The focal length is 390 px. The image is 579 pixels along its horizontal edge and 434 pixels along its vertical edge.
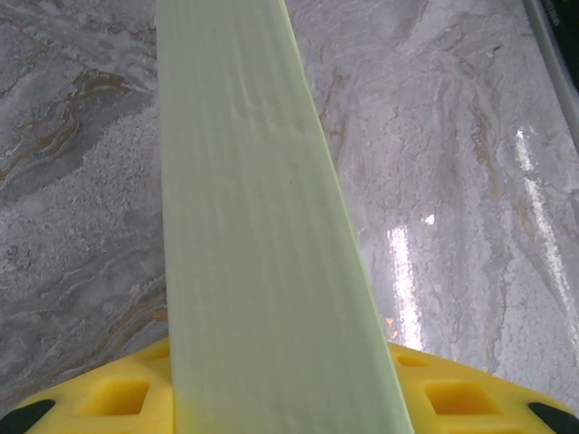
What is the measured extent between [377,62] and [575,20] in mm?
207

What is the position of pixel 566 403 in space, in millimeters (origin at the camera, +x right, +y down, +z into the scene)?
(157, 105, 217)

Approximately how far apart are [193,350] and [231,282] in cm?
1.3

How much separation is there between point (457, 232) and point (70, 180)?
240 mm

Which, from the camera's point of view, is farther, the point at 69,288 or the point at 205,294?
the point at 69,288

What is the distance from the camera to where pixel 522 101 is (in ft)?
1.024

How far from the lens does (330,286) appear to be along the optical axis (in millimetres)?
63

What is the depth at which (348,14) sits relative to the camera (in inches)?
12.56

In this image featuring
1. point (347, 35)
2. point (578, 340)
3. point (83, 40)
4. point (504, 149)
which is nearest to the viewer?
point (578, 340)

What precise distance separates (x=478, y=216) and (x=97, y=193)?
240 millimetres

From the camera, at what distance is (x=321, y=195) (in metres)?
0.070

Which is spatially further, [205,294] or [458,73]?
[458,73]

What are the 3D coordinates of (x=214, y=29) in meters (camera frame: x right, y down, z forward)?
(-0.019, -0.047, 0.096)

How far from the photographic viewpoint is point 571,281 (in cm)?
25.1

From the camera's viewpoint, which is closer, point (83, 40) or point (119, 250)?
point (119, 250)

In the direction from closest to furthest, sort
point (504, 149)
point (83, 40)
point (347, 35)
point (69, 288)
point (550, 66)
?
point (69, 288), point (83, 40), point (504, 149), point (347, 35), point (550, 66)

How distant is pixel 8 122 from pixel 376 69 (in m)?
0.253

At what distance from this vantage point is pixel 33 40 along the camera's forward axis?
0.837 ft

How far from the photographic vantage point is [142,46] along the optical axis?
0.881 ft

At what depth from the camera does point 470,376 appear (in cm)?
7.1

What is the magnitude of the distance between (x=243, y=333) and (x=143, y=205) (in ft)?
0.582

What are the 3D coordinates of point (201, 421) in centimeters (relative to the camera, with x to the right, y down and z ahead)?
(-1.4, 3.3, 6.1)

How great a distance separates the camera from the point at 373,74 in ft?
0.970
